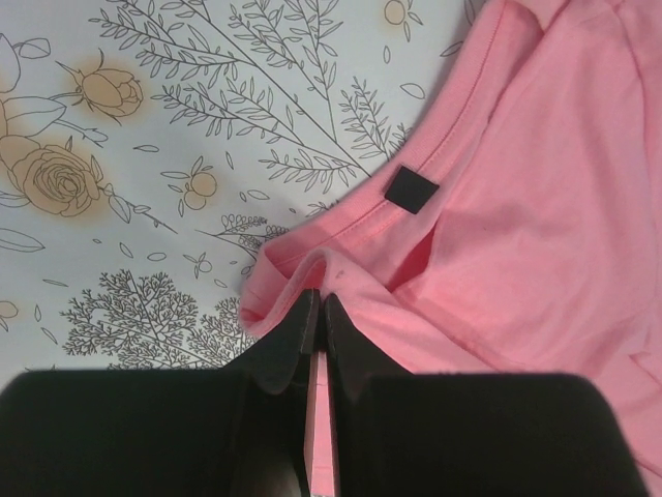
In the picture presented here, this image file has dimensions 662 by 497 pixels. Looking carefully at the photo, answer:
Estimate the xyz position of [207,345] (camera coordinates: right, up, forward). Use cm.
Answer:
(-5.5, -4.4, 19.4)

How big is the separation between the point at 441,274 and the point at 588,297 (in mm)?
104

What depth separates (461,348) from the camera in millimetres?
229

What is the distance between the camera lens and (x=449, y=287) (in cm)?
20.4

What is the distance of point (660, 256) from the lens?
22.8 cm

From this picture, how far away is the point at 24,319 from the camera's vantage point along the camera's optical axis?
0.168m

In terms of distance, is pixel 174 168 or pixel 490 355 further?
pixel 490 355

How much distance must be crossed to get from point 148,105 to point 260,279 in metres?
0.082

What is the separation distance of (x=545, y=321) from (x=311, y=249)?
0.150 meters

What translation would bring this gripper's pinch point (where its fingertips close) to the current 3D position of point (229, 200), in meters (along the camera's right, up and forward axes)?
(-0.037, 0.039, 0.017)

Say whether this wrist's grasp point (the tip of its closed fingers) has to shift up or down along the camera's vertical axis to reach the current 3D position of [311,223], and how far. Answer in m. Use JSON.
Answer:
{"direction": "up", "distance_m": 0.031}

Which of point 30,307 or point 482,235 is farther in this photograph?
point 482,235

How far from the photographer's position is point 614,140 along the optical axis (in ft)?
0.619

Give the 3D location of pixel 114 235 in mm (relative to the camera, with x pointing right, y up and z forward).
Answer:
(-84, 7, 162)

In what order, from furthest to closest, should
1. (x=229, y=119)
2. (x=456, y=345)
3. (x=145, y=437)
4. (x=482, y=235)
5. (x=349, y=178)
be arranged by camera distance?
(x=456, y=345)
(x=482, y=235)
(x=349, y=178)
(x=229, y=119)
(x=145, y=437)

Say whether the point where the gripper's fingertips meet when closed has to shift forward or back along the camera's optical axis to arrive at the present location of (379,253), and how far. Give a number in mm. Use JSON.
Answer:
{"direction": "forward", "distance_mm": 39}

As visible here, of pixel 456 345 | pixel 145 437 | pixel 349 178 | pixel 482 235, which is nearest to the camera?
pixel 145 437

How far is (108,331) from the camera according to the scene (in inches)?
7.06

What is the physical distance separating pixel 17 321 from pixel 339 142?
0.154 meters

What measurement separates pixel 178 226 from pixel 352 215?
7.3 centimetres

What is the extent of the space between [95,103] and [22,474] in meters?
0.144

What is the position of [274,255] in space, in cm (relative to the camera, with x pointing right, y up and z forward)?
(-2.1, -0.1, 17.9)

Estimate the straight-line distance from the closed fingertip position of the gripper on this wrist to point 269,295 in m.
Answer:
0.040

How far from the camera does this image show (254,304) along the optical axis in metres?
0.184

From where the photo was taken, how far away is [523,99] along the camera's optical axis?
0.564ft

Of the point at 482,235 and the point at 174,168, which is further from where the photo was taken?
the point at 482,235

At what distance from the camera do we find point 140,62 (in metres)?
0.138
